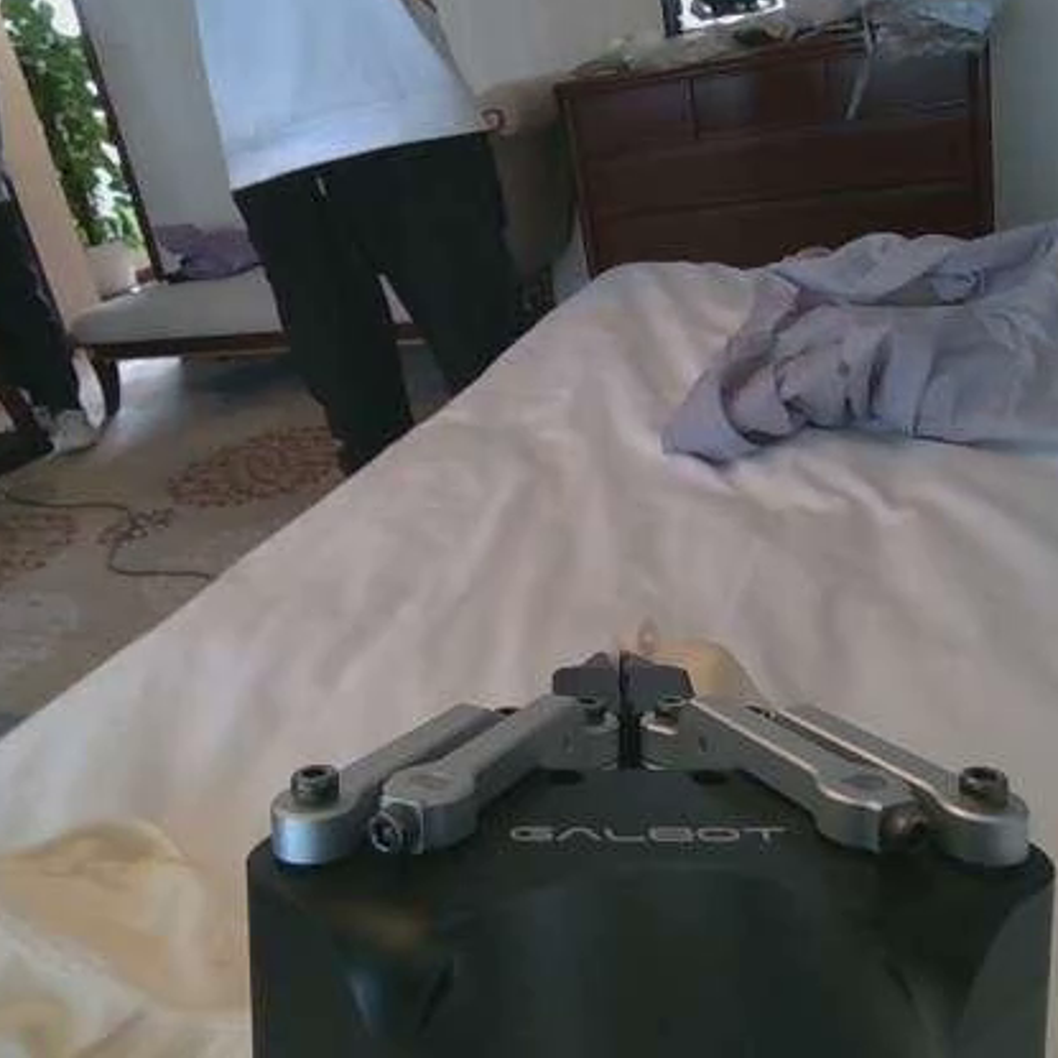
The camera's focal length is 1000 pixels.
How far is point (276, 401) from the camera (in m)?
3.505
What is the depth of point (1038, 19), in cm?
277.0
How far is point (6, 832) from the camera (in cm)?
52.2
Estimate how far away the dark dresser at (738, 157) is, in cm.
267.8
